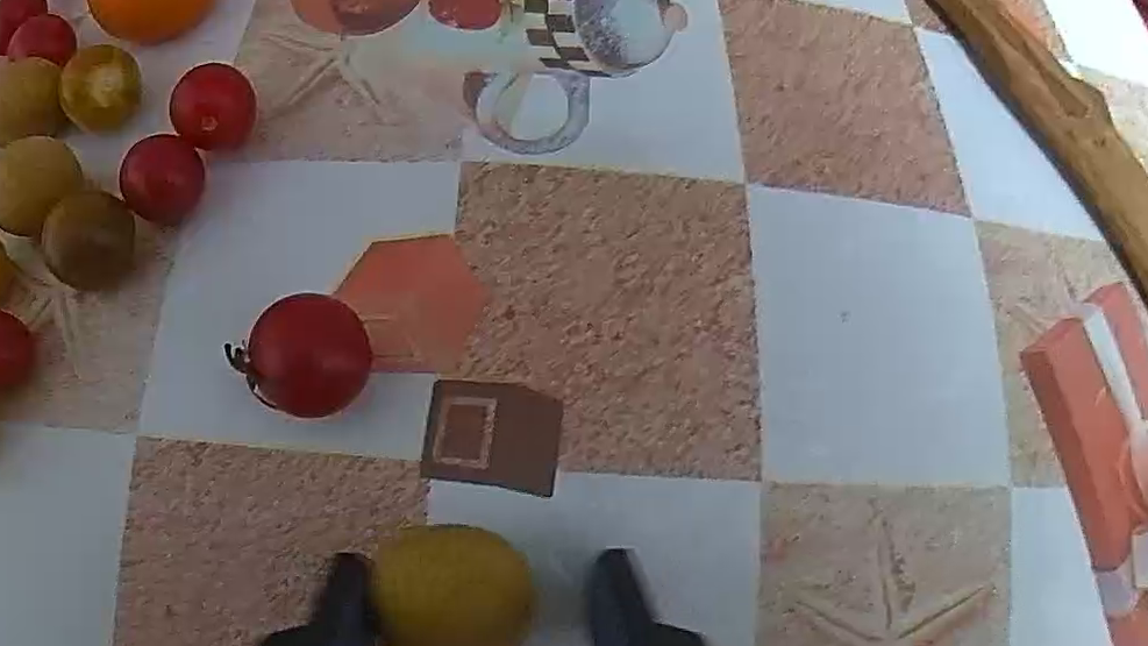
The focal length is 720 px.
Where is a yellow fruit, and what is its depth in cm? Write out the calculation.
Location: (455, 598)
Edge pixels: (375, 600), (539, 600)
Size in the image = 539 - 375 = 164 px
Actual size ≈ 2.7 cm
Depth = focal length · actual size / size in the image = 720 · 2.7 / 164 = 11.9 cm
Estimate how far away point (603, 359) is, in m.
0.14
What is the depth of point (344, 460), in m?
0.14
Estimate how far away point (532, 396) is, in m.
0.14
